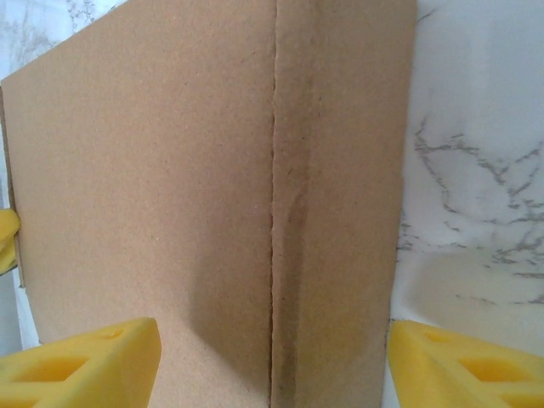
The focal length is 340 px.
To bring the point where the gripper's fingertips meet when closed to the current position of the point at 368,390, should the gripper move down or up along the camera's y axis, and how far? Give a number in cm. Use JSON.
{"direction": "down", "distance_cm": 2.2}

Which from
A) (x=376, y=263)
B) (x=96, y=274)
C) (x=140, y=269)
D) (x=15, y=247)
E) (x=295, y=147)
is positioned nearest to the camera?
(x=295, y=147)

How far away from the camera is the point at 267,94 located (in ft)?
0.232

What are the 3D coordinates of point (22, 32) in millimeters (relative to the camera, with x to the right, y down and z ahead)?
(-277, -194, 369)

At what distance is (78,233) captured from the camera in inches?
6.54

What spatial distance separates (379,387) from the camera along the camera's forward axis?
0.359 feet

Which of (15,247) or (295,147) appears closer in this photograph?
(295,147)

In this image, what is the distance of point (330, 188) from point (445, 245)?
0.044 metres

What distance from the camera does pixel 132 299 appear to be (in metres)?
0.130

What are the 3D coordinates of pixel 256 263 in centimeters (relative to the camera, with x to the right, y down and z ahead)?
(-0.4, 1.3, 7.9)

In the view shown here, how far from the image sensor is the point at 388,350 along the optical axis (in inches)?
3.67

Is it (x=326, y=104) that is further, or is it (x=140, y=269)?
(x=140, y=269)

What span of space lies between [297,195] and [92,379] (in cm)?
5.2

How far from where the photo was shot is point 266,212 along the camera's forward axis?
0.075 metres

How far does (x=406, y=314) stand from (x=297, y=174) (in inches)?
2.58

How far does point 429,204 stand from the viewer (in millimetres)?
97

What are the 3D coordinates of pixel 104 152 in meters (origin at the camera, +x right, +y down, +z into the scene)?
(-0.066, -0.021, 0.131)

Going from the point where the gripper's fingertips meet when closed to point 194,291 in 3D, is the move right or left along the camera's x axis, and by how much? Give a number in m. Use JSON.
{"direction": "left", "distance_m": 0.023}

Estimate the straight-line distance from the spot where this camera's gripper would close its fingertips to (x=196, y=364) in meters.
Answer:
0.028

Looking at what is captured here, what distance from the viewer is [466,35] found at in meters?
0.086

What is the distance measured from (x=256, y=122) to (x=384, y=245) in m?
0.053

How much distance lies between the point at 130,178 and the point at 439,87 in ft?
0.337

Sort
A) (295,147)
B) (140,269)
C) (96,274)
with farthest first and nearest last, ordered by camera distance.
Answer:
(96,274), (140,269), (295,147)

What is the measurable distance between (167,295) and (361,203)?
0.227 feet

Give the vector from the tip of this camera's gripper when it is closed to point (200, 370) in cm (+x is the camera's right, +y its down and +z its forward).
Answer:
(-2.3, 1.4, 0.9)

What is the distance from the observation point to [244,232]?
81mm

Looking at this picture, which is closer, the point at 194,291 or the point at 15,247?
the point at 194,291
